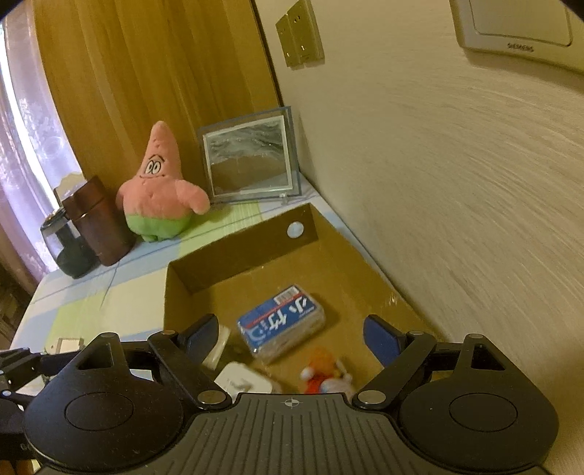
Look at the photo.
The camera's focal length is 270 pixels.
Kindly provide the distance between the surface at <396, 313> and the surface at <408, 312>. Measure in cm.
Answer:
2.5 centimetres.
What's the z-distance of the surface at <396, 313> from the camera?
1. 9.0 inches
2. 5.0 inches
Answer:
1.
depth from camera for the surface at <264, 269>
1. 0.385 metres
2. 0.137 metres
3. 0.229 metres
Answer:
1.
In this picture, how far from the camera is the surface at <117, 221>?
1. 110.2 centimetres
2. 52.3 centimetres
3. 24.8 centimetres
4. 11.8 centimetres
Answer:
2.
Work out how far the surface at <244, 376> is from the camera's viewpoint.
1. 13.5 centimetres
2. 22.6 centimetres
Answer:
2.
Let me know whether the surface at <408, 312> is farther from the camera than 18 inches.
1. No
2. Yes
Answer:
1.
